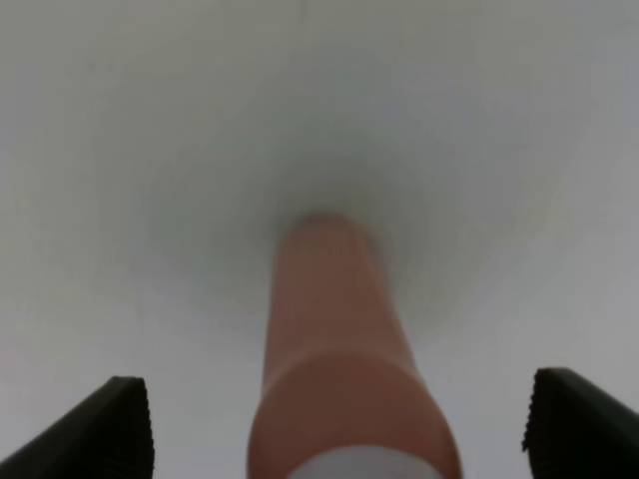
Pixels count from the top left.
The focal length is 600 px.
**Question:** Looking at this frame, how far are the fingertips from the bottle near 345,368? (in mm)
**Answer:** Approximately 35 millimeters

